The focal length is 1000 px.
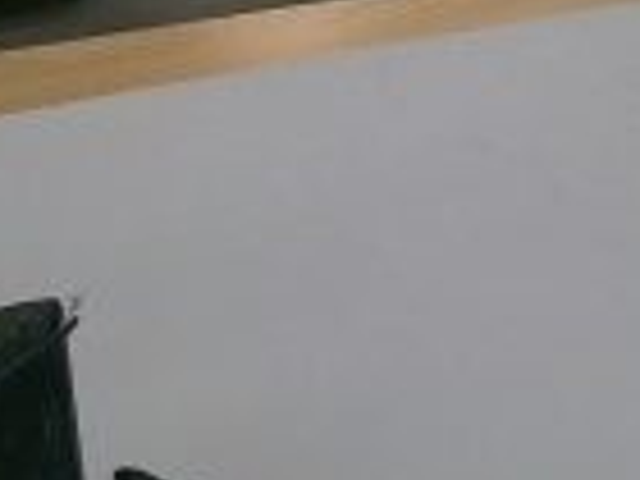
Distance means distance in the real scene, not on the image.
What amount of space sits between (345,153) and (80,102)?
0.116 m

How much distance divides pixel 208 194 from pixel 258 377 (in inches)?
3.91

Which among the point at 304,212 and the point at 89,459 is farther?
the point at 304,212

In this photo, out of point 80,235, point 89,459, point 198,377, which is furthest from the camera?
point 80,235

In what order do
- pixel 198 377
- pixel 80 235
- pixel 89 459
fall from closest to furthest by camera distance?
1. pixel 89 459
2. pixel 198 377
3. pixel 80 235

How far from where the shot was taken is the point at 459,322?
1.062ft

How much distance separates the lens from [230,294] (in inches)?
13.15

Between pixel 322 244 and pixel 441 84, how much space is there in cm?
13.1

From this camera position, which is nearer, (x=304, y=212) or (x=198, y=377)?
(x=198, y=377)

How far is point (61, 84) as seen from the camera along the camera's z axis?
0.478 m

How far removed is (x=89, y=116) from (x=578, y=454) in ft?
0.813

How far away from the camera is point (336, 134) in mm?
415

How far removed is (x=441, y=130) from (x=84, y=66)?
0.605 feet

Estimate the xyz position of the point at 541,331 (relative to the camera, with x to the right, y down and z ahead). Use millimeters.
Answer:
(73, 30, 320)

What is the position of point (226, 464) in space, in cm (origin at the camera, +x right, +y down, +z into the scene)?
(-2.5, 6.2, 27.6)

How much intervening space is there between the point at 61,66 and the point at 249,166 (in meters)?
0.148

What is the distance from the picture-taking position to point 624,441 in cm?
28.2

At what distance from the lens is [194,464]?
277mm

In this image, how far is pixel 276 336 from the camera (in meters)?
0.318

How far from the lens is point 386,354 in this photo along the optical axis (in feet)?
1.023

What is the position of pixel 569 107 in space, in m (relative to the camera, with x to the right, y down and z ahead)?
(0.112, -0.059, 0.438)

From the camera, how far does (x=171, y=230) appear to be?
0.361 metres
